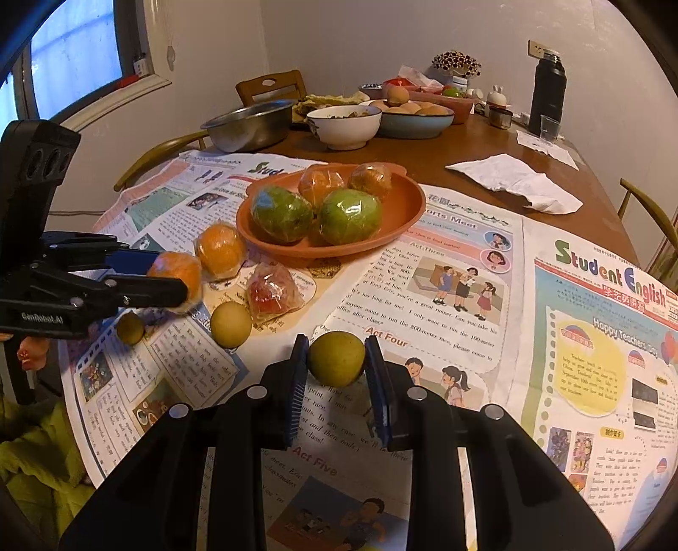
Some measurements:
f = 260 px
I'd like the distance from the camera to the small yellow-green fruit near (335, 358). Around 10.5 cm.
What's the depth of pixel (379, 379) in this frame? Around 8.8 cm.
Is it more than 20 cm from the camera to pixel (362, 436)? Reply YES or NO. NO.
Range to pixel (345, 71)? Around 95.9 cm.
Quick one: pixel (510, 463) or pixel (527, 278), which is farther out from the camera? Pixel (527, 278).
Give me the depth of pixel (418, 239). Around 20.4 cm.
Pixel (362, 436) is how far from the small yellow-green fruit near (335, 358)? Around 4.5 cm.
